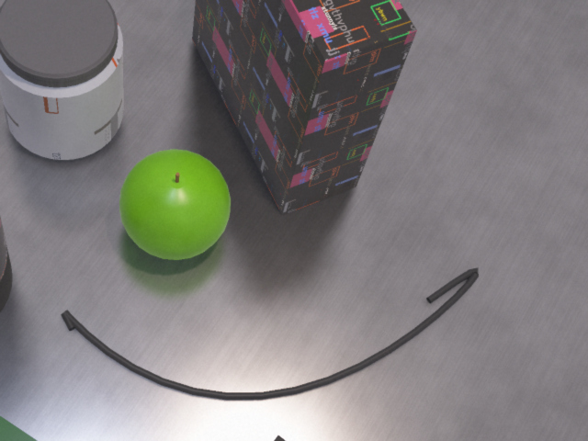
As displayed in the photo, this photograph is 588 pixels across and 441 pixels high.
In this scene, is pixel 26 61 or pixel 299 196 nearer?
pixel 26 61

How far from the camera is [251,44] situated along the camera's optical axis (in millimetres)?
773

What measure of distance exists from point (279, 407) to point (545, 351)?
192 millimetres

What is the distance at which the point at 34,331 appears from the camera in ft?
2.582

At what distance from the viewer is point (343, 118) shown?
0.745 meters

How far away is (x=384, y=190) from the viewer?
2.839 ft

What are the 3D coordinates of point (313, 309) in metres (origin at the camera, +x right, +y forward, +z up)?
(0.014, 0.819, -0.061)

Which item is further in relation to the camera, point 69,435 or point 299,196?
point 299,196

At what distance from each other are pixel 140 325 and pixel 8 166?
0.150 meters

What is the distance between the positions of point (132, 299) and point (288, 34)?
22.0 cm

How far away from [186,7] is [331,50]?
27.2 cm

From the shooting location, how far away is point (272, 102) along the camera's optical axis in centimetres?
77.5

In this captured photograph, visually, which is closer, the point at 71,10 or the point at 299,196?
the point at 71,10

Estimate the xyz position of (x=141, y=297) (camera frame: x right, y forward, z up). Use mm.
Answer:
(-103, 807, -52)

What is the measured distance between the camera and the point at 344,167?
819 millimetres

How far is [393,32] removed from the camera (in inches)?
26.73

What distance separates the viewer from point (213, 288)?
2.677 feet
